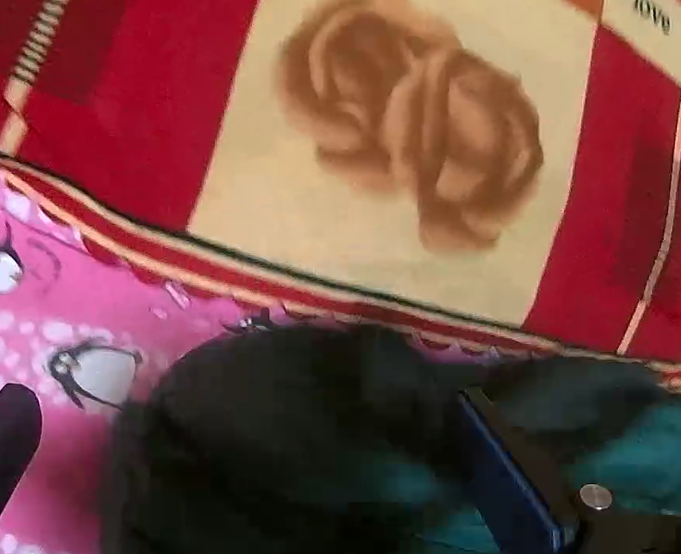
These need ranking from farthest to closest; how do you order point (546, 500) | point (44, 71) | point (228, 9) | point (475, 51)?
point (475, 51) > point (228, 9) > point (44, 71) > point (546, 500)

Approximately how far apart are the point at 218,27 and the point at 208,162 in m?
0.095

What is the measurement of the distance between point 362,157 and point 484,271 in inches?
5.06

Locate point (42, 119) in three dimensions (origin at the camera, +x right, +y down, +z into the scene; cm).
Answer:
(-18.7, -10.3, 25.7)

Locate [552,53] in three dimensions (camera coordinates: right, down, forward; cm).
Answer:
(18.0, -17.4, 33.6)

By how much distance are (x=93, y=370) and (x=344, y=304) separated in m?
0.179

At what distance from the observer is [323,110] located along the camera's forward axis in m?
0.315

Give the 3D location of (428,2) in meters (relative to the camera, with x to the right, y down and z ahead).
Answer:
(0.073, -0.198, 0.313)

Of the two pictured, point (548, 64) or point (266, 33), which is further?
point (548, 64)

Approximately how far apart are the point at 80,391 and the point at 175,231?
12.6cm

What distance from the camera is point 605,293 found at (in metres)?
0.399

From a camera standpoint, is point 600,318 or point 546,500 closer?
point 546,500

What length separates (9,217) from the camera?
10.98 inches

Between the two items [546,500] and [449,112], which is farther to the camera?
[449,112]

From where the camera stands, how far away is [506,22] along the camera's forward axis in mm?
324

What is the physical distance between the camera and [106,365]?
24.8 centimetres

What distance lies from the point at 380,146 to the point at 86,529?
291 millimetres

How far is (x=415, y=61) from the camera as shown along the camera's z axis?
0.320 meters

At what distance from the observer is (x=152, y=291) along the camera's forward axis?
309mm

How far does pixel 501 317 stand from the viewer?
379mm

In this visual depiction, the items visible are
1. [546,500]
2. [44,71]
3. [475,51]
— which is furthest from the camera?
[475,51]

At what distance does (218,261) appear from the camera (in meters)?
0.322

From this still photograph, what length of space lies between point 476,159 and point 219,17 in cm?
20.8
